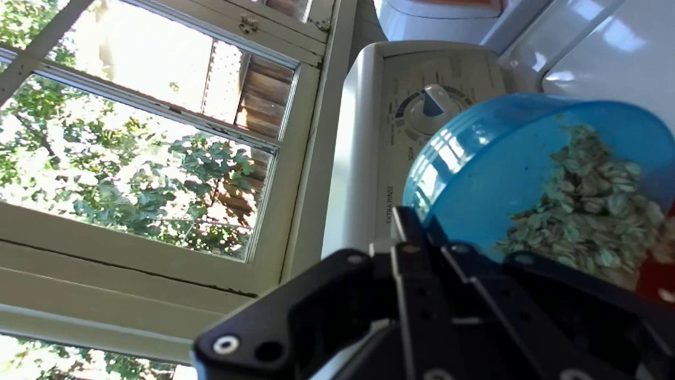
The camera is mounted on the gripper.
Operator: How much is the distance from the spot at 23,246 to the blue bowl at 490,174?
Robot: 54.1 cm
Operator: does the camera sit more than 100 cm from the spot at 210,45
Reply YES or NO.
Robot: NO
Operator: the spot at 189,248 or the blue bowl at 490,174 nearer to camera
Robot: The blue bowl at 490,174
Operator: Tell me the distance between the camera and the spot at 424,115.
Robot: 43.5 cm
